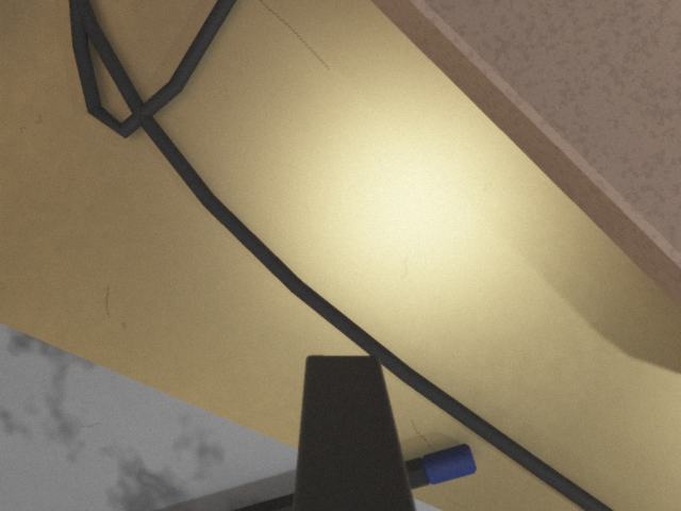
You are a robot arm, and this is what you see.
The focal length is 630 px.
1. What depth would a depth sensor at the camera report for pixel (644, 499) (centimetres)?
Looks like 16.9 cm.
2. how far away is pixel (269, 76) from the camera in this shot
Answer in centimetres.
Around 17.7 cm.
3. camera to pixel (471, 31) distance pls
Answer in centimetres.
It's roughly 16.6 cm from the lens.
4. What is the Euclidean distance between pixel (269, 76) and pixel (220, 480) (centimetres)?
Roughly 11.8 cm.
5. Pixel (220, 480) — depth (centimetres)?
It's roughly 18.5 cm from the lens.
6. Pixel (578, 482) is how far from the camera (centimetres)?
The depth is 17.1 cm.
